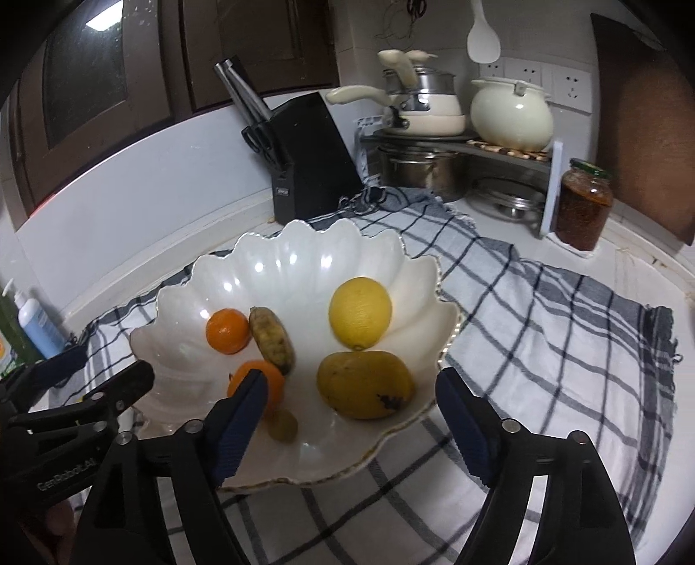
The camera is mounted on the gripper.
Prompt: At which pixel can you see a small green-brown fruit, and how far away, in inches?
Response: <283, 425>, 6.4 inches

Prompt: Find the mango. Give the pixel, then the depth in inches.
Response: <364, 385>, 6.3 inches

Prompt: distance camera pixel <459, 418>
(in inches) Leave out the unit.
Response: 3.3

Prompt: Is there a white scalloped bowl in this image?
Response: Yes.

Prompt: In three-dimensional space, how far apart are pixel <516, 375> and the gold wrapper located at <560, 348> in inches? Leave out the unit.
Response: No gold wrapper in view.

